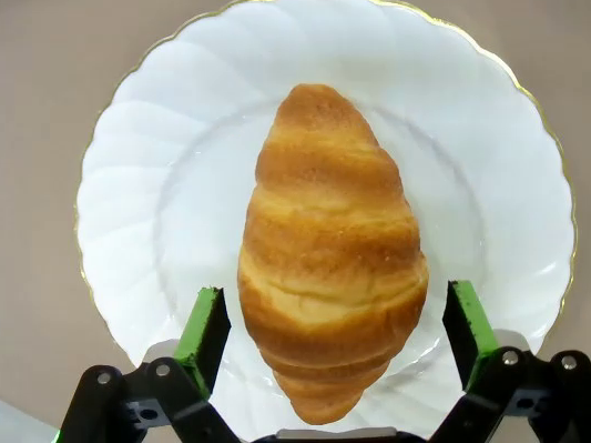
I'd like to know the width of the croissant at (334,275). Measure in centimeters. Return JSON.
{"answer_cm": 6.6}
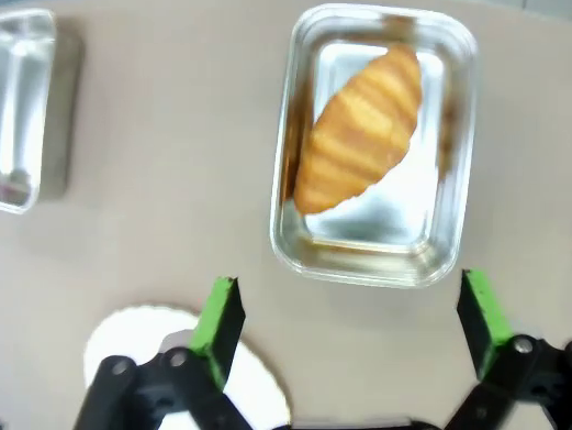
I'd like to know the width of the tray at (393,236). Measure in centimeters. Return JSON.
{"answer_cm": 12.8}
